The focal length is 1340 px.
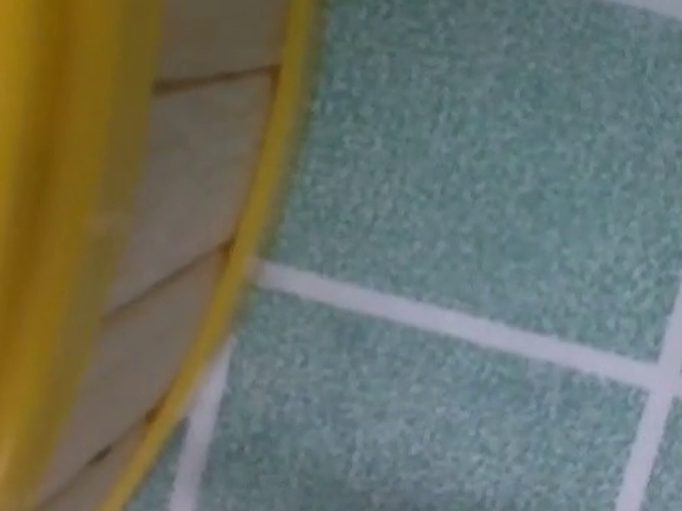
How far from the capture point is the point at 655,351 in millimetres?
148

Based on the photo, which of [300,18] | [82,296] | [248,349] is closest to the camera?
[82,296]

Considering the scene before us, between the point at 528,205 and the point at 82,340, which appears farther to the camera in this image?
the point at 528,205

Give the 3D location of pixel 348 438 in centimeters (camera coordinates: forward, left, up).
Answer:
(15.7, -0.1, -2.1)

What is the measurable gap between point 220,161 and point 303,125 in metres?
0.03

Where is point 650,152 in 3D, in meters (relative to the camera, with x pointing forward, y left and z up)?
(0.145, -0.034, 0.011)

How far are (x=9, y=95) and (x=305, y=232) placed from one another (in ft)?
0.24

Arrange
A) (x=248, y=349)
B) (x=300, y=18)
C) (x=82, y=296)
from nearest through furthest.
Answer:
1. (x=82, y=296)
2. (x=300, y=18)
3. (x=248, y=349)

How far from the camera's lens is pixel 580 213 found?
0.15 m

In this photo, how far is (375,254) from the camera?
0.503 ft

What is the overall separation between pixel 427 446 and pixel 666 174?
0.04 m

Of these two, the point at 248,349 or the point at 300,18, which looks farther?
the point at 248,349

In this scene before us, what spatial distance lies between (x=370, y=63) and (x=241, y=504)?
0.173 feet

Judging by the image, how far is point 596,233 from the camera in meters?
0.15

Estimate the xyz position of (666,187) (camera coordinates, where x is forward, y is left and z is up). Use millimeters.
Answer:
(145, -36, 7)

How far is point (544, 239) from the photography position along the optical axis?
149 mm

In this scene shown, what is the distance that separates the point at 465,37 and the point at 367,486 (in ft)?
0.17

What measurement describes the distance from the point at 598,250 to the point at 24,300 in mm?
75

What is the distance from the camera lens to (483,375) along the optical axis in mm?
153

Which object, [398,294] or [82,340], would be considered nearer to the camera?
[82,340]

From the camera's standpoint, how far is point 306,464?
158 millimetres

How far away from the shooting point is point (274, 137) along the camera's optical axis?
13.6 centimetres

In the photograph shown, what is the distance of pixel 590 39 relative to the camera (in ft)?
0.47
